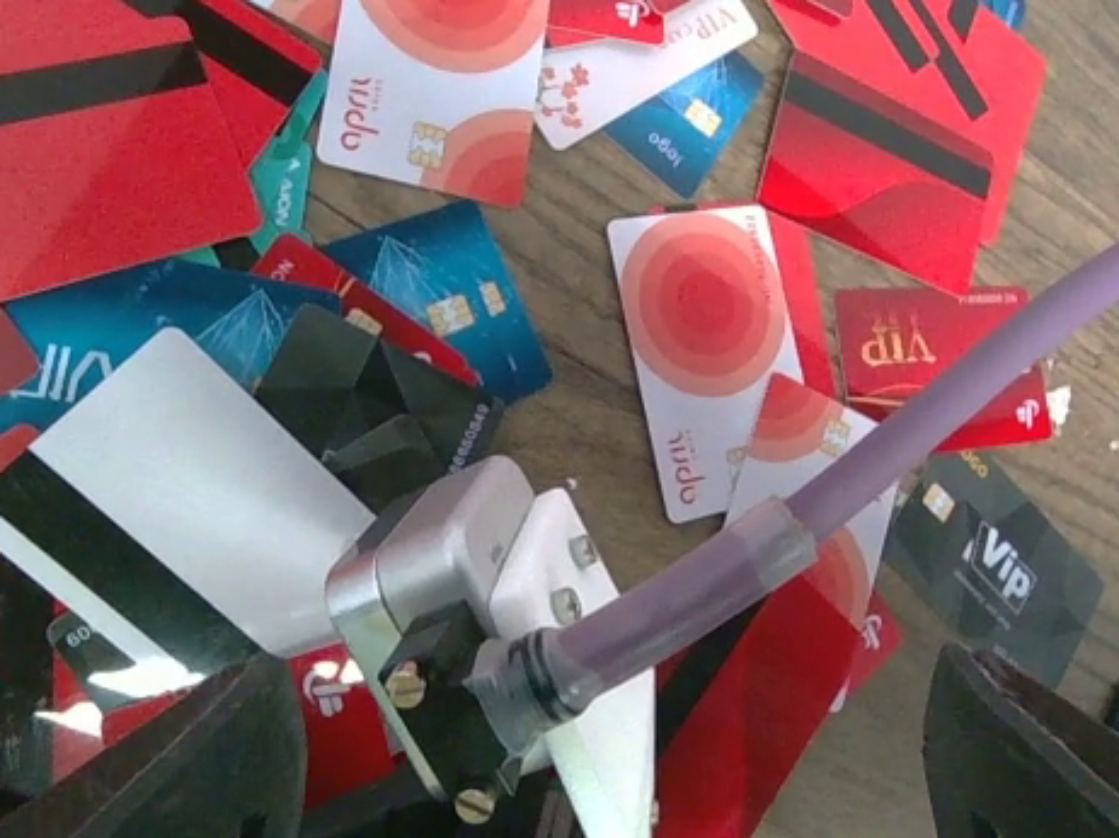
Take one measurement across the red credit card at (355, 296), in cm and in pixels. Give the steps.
Actual span ≈ 4.8 cm
Edge pixels: (267, 250), (450, 345)
Apparent span = √((450 − 267)² + (345 − 250)²) = 206 px
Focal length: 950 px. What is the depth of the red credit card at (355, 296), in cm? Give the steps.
Depth = focal length × actual span / apparent span = 950 × 4.8 / 206 = 22.1 cm
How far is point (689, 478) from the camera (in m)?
0.263
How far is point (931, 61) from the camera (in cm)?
32.5
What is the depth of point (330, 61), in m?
0.237
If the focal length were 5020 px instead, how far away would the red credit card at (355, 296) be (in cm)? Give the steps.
Depth = focal length × actual span / apparent span = 5020 × 4.8 / 206 = 117.0 cm
